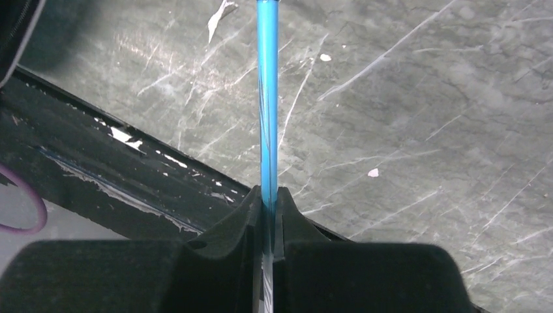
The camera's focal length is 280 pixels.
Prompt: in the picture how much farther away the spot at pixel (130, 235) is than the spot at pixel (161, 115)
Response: Roughly 5.6 cm farther from the camera.

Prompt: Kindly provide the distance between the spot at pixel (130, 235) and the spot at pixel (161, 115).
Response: About 14.6 cm apart.

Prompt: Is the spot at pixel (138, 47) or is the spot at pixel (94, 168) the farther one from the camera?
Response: The spot at pixel (94, 168) sits farther back.

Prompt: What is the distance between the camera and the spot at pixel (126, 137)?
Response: It's 26.1 cm away.

